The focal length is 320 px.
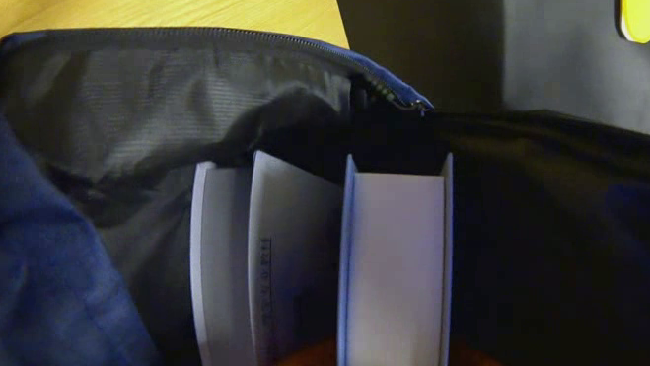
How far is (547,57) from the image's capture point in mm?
240

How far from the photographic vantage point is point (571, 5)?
18.6 cm

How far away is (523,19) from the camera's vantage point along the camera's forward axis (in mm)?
221

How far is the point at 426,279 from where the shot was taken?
0.105 meters

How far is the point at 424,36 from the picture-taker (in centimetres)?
27.4

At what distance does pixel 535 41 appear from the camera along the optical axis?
0.233 metres

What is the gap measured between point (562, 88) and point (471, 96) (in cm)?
10.7

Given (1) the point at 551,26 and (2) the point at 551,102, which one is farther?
(2) the point at 551,102

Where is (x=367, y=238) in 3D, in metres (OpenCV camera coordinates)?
(0.015, 0.023, 0.114)

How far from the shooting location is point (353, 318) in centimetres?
10.5

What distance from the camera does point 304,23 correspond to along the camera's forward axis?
261 millimetres

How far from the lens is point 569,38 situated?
0.214m

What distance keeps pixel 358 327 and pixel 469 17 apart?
0.977ft

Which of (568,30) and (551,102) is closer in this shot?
(568,30)

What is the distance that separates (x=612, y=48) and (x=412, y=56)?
8.74 inches

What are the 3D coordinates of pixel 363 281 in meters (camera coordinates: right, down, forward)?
(0.013, 0.040, 0.109)

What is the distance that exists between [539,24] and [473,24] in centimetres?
6.7

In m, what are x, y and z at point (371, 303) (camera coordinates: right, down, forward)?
(0.015, 0.049, 0.106)

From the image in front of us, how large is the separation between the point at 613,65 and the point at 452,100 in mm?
199

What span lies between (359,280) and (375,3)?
295 mm
